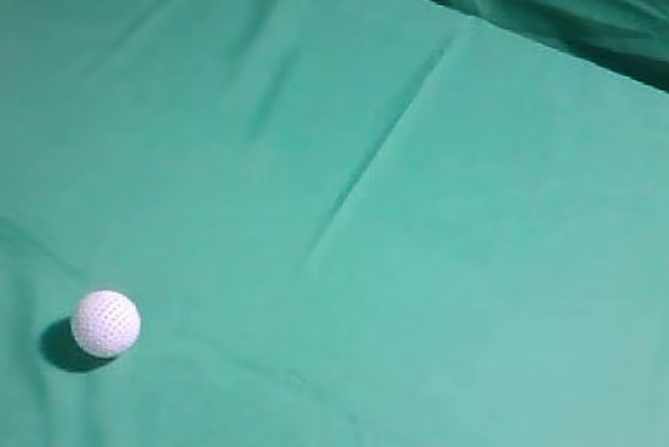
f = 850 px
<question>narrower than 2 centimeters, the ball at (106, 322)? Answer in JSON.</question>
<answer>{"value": false}</answer>
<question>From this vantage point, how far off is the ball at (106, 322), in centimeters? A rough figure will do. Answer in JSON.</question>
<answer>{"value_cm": 50}</answer>
